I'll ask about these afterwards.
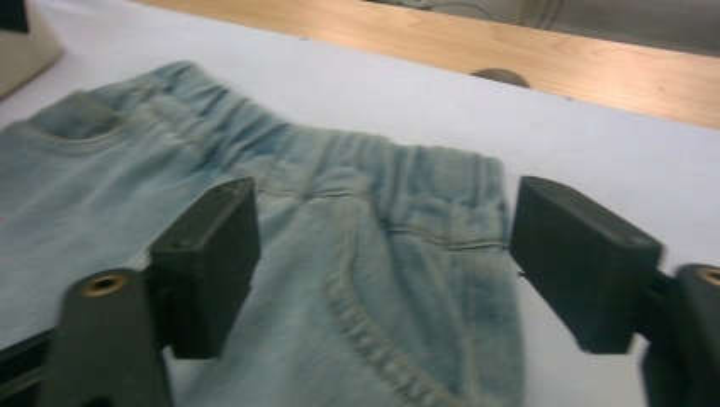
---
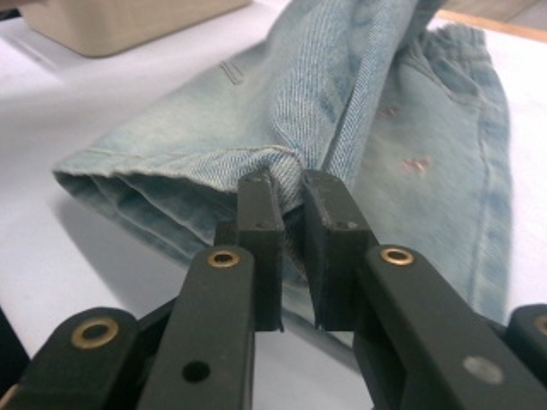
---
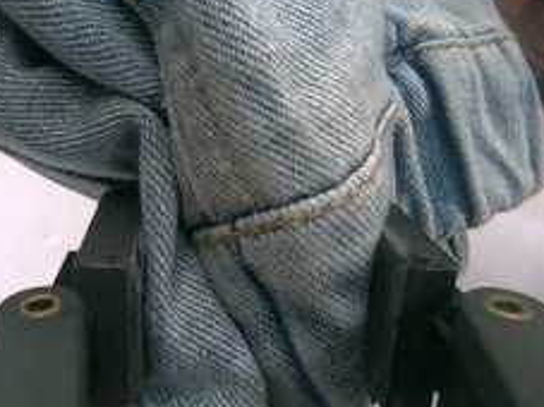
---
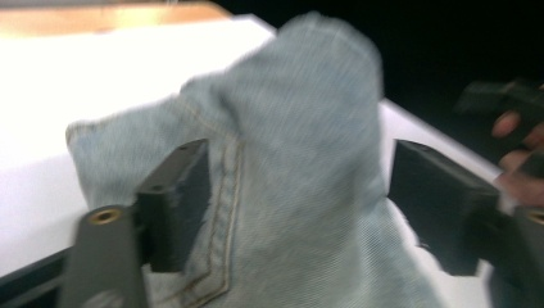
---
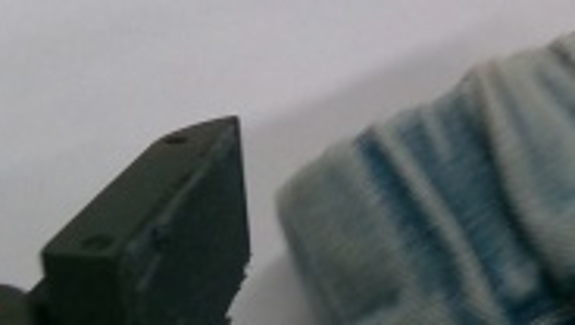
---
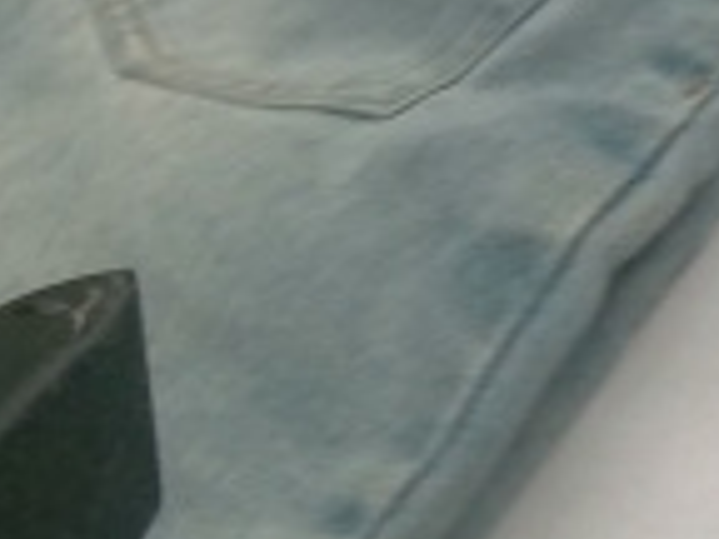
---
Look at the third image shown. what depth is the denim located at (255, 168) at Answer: Approx. 0.074 meters.
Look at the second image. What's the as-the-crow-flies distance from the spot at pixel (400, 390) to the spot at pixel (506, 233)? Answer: Approx. 0.169 meters.
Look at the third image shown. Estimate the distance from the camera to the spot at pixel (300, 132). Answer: Approx. 0.074 meters.
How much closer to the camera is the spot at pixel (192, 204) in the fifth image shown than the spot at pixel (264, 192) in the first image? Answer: 0.107 meters.
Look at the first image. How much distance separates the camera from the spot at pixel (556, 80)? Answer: Approx. 0.266 meters.
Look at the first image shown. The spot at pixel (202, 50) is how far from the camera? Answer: Approx. 0.314 meters.
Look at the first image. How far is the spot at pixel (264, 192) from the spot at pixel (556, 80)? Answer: Approx. 0.223 meters.
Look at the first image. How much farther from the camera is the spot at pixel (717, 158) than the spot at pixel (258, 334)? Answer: Approx. 0.051 meters.
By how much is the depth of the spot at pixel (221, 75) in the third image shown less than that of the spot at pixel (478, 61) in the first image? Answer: 0.220 meters.
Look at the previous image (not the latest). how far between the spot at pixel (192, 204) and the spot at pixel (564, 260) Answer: Approx. 0.070 meters.
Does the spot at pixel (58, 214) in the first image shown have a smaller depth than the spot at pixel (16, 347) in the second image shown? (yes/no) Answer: No.
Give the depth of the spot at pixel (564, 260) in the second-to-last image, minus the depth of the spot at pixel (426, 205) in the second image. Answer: -0.093 meters.
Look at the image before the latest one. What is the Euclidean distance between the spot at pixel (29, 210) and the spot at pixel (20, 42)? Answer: Approx. 0.050 meters.
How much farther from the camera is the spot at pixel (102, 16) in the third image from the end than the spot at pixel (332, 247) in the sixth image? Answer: 0.183 meters.
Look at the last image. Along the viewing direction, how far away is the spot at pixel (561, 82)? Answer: Approx. 0.210 meters.
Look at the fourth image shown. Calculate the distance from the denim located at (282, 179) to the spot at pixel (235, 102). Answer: Approx. 0.036 meters.
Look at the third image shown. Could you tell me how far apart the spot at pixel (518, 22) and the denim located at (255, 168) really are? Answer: Approx. 0.167 meters.
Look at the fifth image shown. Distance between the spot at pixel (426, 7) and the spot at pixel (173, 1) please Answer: Approx. 0.084 meters.
